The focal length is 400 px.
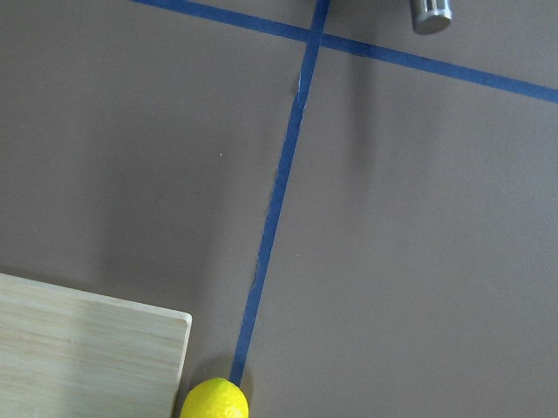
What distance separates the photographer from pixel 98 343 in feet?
1.050

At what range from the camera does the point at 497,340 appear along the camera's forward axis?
33.9 cm

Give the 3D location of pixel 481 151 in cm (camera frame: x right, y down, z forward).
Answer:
(16.4, -4.6, 32.8)

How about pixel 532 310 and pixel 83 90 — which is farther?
pixel 532 310

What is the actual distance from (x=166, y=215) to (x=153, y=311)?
0.078 m

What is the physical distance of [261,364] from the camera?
1.099ft

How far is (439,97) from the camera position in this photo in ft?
1.062

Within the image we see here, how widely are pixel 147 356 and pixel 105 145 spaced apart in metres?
0.172

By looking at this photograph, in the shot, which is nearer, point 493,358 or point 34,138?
point 34,138

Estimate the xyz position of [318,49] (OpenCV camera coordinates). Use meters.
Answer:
(0.031, -0.126, 0.319)

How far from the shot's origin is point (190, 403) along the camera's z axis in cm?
30.6

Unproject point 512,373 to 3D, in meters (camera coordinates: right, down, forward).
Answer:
(0.197, 0.141, 0.341)

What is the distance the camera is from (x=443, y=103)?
0.324 metres

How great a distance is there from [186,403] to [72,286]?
0.429ft

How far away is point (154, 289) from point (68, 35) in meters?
0.212

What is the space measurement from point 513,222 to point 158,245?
0.292 m

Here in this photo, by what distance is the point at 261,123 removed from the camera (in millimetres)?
322

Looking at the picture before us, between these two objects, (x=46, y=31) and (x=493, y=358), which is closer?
(x=46, y=31)

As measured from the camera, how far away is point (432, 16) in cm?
20.2

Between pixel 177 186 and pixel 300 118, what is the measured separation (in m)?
0.113

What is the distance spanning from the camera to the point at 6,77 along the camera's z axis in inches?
12.41
